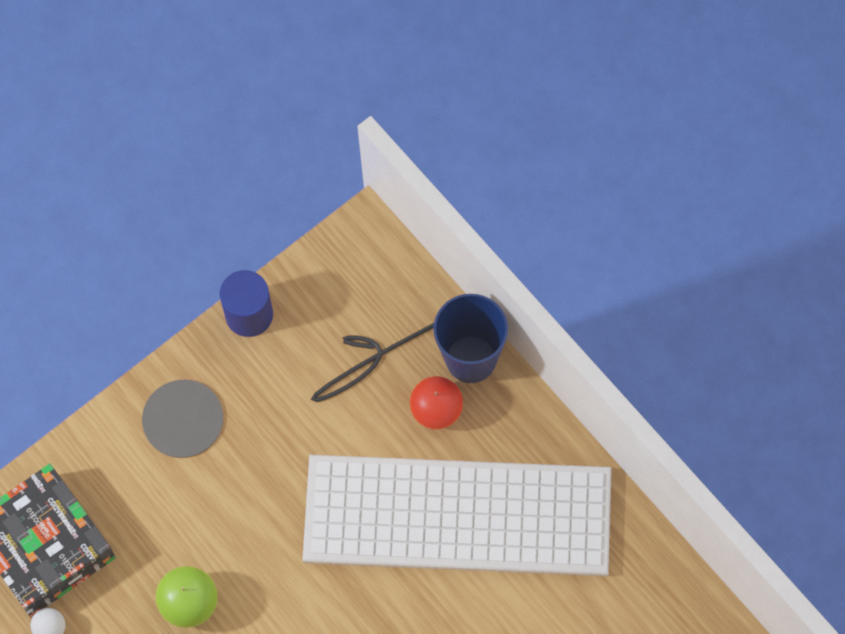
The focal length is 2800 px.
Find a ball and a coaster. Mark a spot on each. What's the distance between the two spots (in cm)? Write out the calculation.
Ball: at (48, 622), depth ≈ 323.3 cm
Coaster: at (182, 418), depth ≈ 334.9 cm
Offset across the image ≈ 27.3 cm
Depth offset = 334.9 − 323.3 = 11.6 cm
Straight-line distance = √(offset across the image² + depth offset²) = √(27.3² + 11.6²) = 29.7 cm
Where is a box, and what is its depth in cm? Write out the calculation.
Location: (47, 541)
Edges: (7, 492), (74, 587)
Size in pixels = √((74 − 7)² + (587 − 492)²) = 116 px
Real size ≈ 13.5 cm
Distance from the camera = focal length × real size / size in pixels = 2800 × 13.5 / 116 = 325.9 cm
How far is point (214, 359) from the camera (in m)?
3.377
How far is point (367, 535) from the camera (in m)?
3.283
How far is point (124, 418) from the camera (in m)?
3.355
